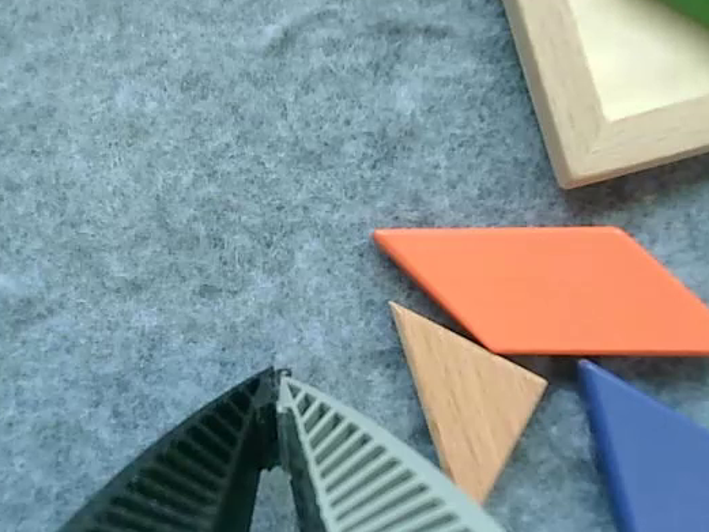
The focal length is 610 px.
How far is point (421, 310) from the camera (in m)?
0.131
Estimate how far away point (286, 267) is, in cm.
13.6
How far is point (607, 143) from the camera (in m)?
0.121
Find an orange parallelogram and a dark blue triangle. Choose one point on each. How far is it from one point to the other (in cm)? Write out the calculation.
Orange parallelogram: at (531, 290), depth ~ 12.0 cm
Dark blue triangle: at (677, 478), depth ~ 11.4 cm
Gap in the image plane ~ 4.3 cm
Depth gap = 12.0 - 11.4 = 0.6 cm
Distance = sqrt(gap in the image plane**2 + depth gap**2) = sqrt(4.3**2 + 0.6**2) = 4.3 cm
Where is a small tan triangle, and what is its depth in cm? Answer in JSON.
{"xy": [479, 399], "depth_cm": 12.0}
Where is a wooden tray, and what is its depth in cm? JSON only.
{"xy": [637, 87], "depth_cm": 12.6}
